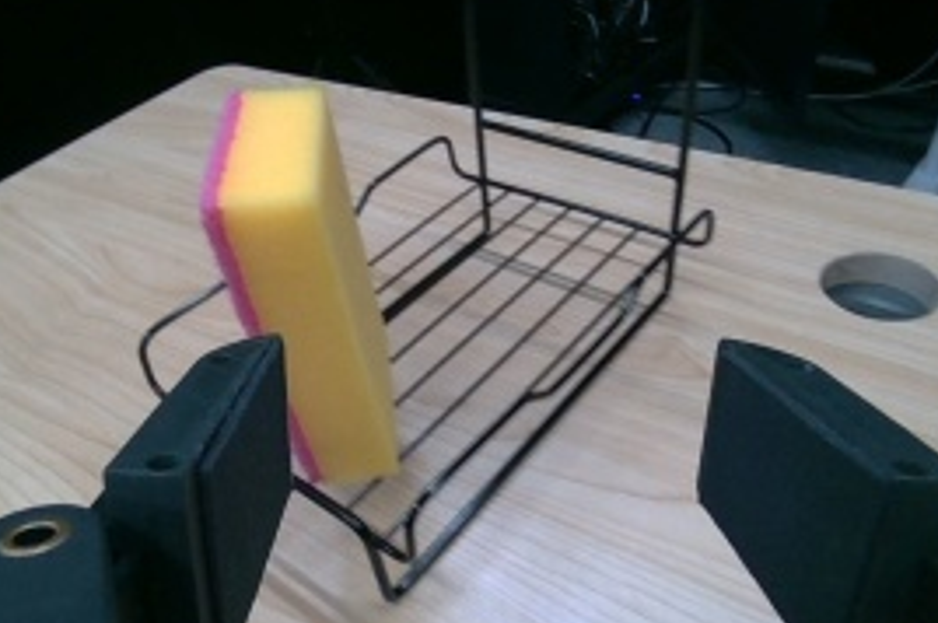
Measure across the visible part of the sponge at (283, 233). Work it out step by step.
Real span ≈ 12.4 cm
Edge pixels: (249, 93), (346, 484)
Span in the image = √((346 − 249)² + (484 − 93)²) = 403 px
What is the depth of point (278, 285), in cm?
19.5
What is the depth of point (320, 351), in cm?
21.1
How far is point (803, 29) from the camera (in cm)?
134.2
